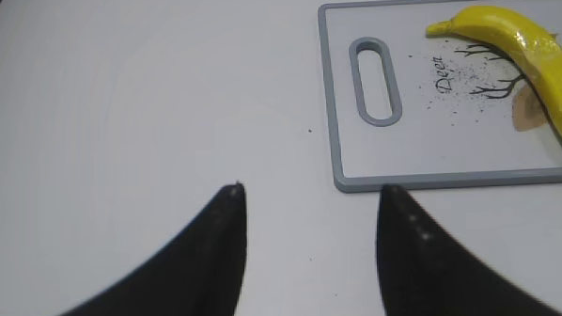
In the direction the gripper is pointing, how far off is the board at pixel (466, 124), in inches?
10.6 inches.
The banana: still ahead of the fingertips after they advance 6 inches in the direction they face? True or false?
True.
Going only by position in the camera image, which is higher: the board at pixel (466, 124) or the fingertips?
The board at pixel (466, 124).
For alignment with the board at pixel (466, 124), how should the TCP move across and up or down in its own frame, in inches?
5.4 inches right, then 3.6 inches down.
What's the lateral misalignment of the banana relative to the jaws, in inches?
7.2 inches right.
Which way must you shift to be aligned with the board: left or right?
Right.
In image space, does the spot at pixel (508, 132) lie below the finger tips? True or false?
False.
